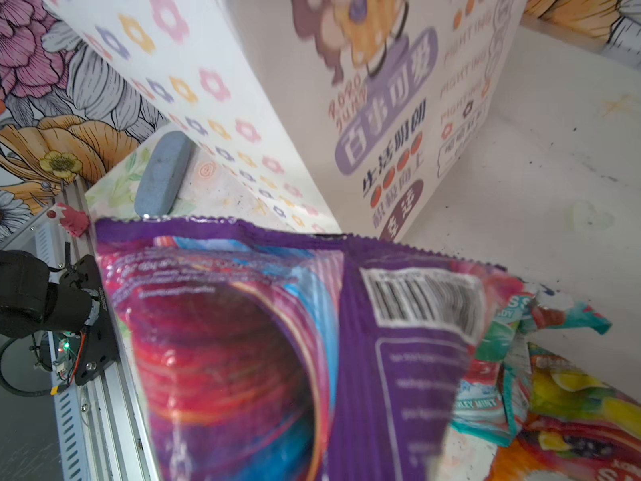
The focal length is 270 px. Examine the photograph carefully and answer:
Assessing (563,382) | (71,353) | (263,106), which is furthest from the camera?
(71,353)

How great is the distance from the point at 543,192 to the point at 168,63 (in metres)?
0.36

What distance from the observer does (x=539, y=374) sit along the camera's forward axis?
23.4 cm

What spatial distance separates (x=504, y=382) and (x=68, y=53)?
71.5 cm

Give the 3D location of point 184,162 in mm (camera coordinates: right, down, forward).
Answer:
(-238, -125, 454)

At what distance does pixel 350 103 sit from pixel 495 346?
0.19m

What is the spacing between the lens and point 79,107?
0.48 metres

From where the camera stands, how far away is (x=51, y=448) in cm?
32.5

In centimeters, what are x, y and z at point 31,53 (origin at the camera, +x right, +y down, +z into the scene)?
(-45.8, -27.8, 40.3)

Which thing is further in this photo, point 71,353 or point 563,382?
point 71,353

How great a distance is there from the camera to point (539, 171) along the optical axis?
0.32 m

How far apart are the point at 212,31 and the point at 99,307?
0.46 metres

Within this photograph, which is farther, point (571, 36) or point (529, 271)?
point (571, 36)

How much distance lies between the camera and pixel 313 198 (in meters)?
0.15

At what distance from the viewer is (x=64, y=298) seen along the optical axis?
331 mm

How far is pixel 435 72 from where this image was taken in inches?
6.52

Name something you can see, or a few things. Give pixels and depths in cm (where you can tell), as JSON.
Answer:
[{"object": "teal packet", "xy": [483, 400], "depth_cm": 19.7}, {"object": "purple packet", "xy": [296, 354]}, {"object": "bag", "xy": [296, 104]}]

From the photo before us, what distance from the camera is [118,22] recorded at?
0.307 feet
